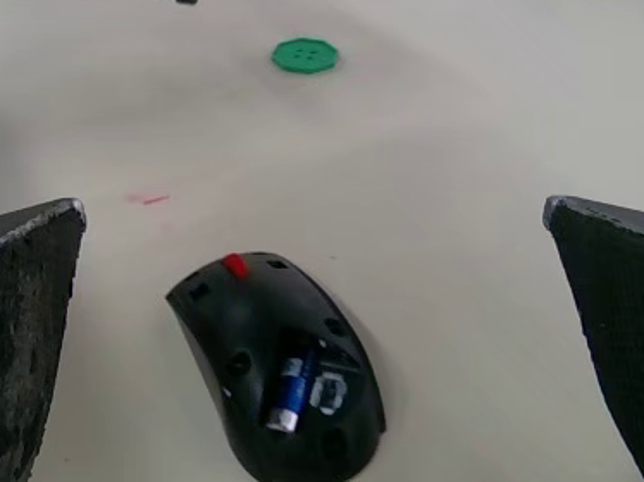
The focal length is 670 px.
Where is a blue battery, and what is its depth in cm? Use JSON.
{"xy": [293, 388], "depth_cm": 23.1}
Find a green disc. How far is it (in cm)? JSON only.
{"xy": [297, 54], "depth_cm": 46.8}
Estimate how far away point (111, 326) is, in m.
0.28
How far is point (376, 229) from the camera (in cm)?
32.7
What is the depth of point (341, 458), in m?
0.22
